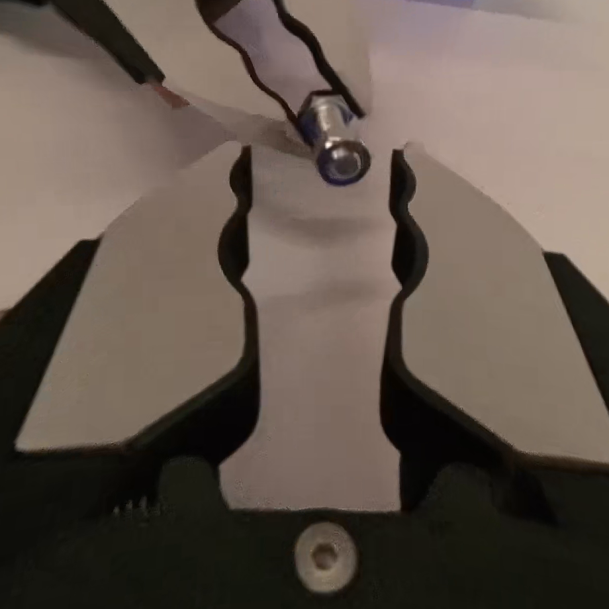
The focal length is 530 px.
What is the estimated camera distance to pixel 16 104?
21.7cm

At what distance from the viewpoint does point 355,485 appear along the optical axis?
194mm

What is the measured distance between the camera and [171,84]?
160 mm

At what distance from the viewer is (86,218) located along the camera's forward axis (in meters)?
0.206

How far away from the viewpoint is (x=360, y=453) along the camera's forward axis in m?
0.198

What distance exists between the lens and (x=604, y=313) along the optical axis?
7.9 centimetres

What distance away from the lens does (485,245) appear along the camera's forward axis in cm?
9.0

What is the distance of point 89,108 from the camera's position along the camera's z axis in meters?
0.225

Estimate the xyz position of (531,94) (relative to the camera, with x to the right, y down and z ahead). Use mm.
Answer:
(142, -133, 306)

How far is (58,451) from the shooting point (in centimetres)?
6.7
